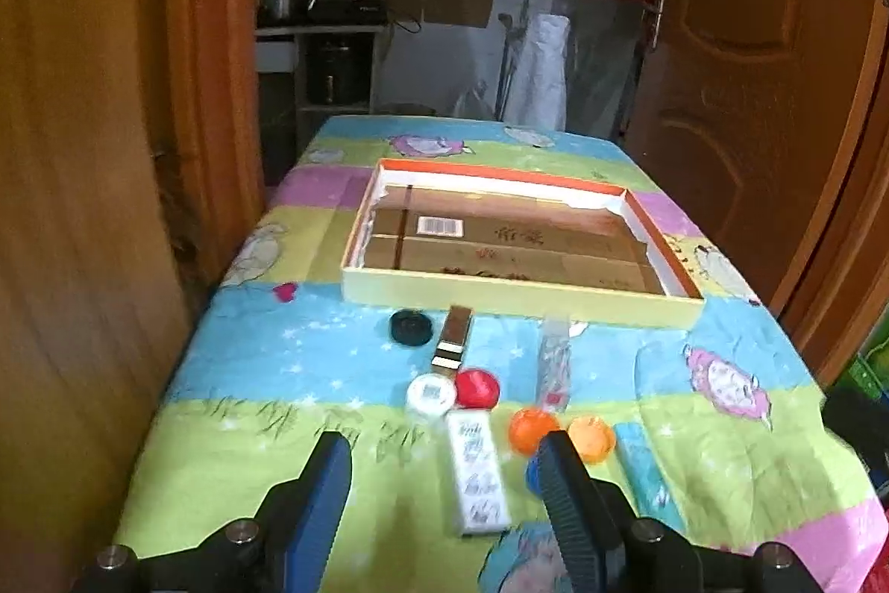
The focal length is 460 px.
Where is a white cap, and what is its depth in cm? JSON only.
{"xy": [432, 393], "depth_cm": 27.6}
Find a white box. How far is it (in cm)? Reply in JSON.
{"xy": [476, 481], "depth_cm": 23.3}
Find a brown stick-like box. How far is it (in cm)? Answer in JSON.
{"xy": [453, 341], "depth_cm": 30.5}
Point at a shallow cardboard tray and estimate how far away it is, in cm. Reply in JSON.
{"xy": [512, 300], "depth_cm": 34.3}
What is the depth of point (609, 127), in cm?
152.1
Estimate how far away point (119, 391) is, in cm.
21.8
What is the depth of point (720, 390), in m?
0.314
